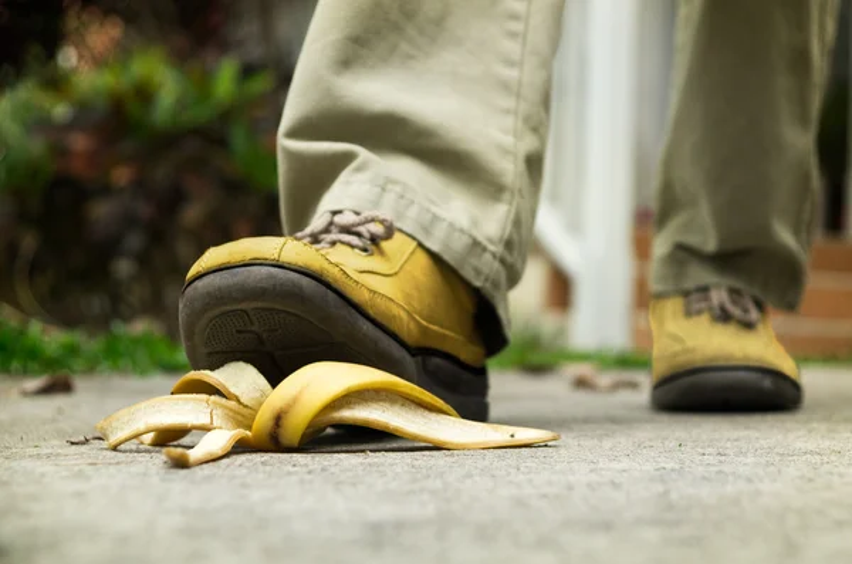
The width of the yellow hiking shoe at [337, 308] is 0.094 meters.
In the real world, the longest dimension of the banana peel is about 0.271 meters.
